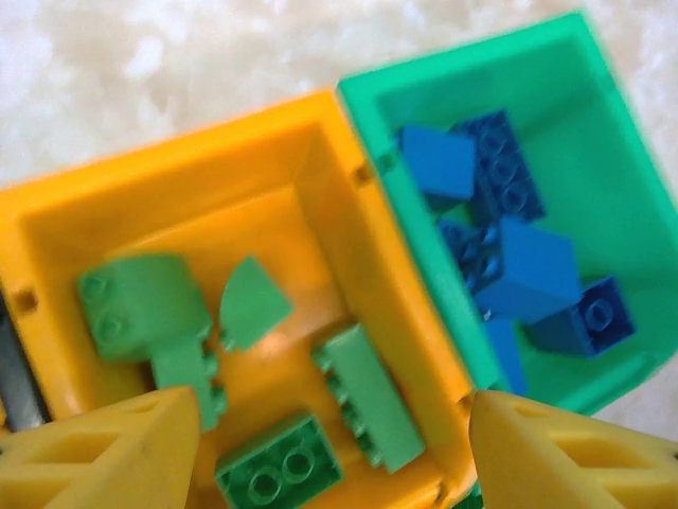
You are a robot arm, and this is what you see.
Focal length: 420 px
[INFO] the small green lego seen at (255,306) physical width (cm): 2.8
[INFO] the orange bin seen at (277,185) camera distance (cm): 20.7
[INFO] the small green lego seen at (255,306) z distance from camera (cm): 17.7
